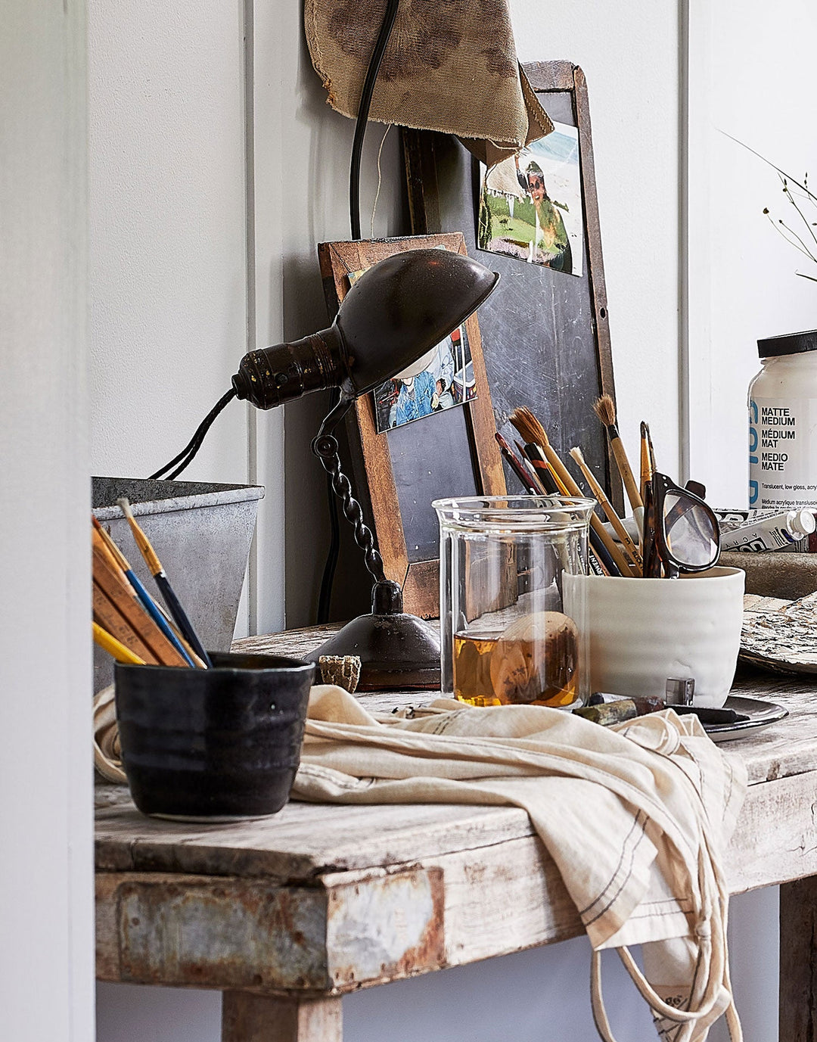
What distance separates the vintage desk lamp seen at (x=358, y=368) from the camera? 152 cm
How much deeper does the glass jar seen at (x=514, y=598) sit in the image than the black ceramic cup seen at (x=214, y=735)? 29 cm
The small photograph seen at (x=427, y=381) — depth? 187 cm
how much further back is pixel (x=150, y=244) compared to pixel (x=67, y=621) 72 cm
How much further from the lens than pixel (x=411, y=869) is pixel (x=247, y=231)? 74 cm
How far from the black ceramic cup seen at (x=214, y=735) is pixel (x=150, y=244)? 75 cm
